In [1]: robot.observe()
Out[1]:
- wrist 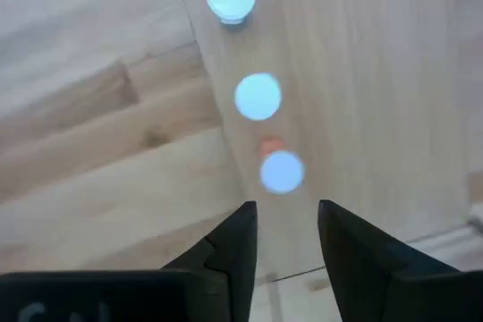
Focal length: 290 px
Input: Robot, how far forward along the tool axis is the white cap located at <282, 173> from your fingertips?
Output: 6.2 cm.
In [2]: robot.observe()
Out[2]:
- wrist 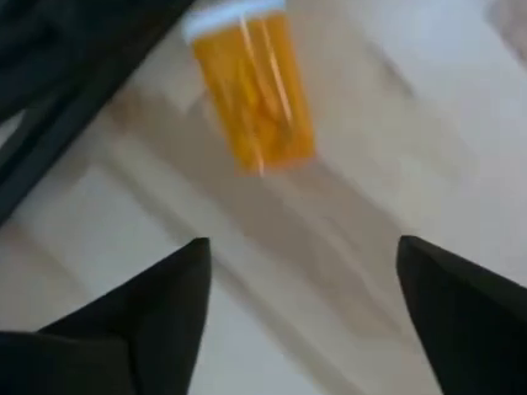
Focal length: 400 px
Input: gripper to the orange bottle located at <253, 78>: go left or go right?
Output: Left.
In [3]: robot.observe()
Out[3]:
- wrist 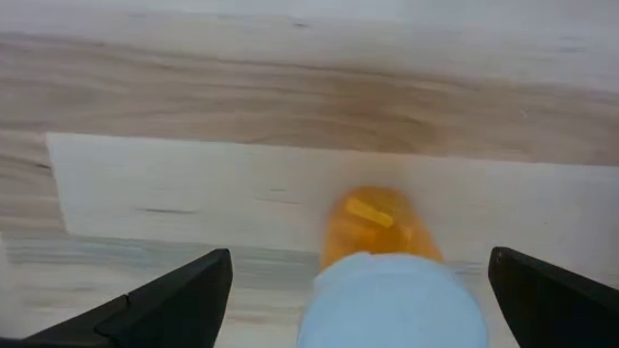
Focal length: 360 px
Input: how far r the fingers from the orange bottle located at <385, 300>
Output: 2.5 cm.
